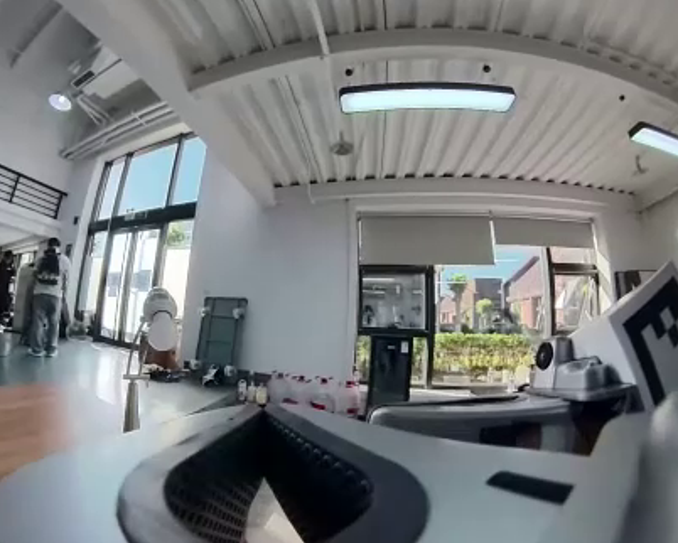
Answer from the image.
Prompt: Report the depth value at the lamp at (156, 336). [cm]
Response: 31.2cm

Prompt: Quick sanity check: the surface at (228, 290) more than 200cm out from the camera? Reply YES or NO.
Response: YES

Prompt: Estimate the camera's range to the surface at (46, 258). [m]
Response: 2.027m

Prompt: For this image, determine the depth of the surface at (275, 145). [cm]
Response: 250.5cm

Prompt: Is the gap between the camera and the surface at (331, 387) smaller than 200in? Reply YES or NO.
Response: YES

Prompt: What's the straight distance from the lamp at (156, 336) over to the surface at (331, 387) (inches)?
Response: 108.5in

